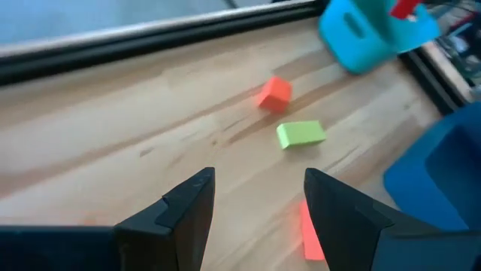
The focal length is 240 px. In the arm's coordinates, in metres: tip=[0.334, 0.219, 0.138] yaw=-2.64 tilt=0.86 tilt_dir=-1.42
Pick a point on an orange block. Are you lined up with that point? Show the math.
Orange block: at (276, 93)
Where the gripper would land if it went straight down: (196, 220)
Gap right in the picture ≈ 0.079 m
Gap up in the picture ≈ 0.147 m
Picture right, in the arm's axes = (cos(yaw), sin(yaw)) = (cos(-2.64), sin(-2.64)) = (-0.877, -0.481)
Picture up, in the arm's axes = (-sin(yaw), cos(yaw)) = (0.481, -0.877)
Move = gap right × picture right + gap up × picture up = 0.079 × (-0.877, -0.481) + 0.147 × (0.481, -0.877) = (0.001, -0.167) m
Target = tip + move = (0.334, 0.219) + (0.001, -0.167) = (0.335, 0.052) m
Length of the move = √(0.001² + (-0.167)²) = 0.167 m
Lined up (within 0.02 m)? 0.167 ≥ 0.02, so no
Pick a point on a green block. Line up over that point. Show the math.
Green block: at (301, 132)
Where the gripper would land if it went straight down: (196, 220)
Gap right in the picture ≈ 0.121 m
Gap up in the picture ≈ 0.108 m
Picture right, in the arm's axes = (cos(yaw), sin(yaw)) = (cos(-2.64), sin(-2.64)) = (-0.877, -0.481)
Picture up, in the arm's axes = (-sin(yaw), cos(yaw)) = (0.481, -0.877)
Move = gap right × picture right + gap up × picture up = 0.121 × (-0.877, -0.481) + 0.108 × (0.481, -0.877) = (-0.054, -0.153) m
Target = tip + move = (0.334, 0.219) + (-0.054, -0.153) = (0.280, 0.066) m
Length of the move = √((-0.054)² + (-0.153)²) = 0.162 m
Already lined up (within 0.02 m)? 0.162 ≥ 0.02, so no
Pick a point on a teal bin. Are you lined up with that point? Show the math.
Teal bin: at (366, 36)
Where the gripper would land if it went straight down: (196, 220)
Gap right in the picture ≈ 0.216 m
Gap up in the picture ≈ 0.258 m
Picture right, in the arm's axes = (cos(yaw), sin(yaw)) = (cos(-2.64), sin(-2.64)) = (-0.877, -0.481)
Picture up, in the arm's axes = (-sin(yaw), cos(yaw)) = (0.481, -0.877)
Move = gap right × picture right + gap up × picture up = 0.216 × (-0.877, -0.481) + 0.258 × (0.481, -0.877) = (-0.065, -0.330) m
Target = tip + move = (0.334, 0.219) + (-0.065, -0.330) = (0.269, -0.111) m
Length of the move = √((-0.065)² + (-0.330)²) = 0.336 m
Lined up (within 0.02 m)? 0.336 ≥ 0.02, so no
